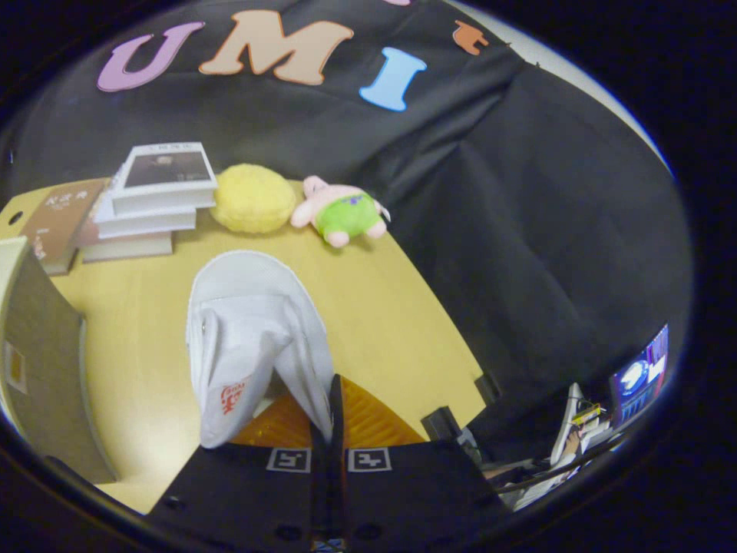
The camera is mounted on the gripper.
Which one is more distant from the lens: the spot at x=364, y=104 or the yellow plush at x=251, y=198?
the spot at x=364, y=104

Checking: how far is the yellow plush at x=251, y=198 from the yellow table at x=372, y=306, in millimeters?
309 mm

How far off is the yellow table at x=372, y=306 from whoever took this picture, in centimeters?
44.9 cm

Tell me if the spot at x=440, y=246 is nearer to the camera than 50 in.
yes

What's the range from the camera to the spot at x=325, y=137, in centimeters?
70.2 cm

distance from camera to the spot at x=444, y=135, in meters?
0.830 m

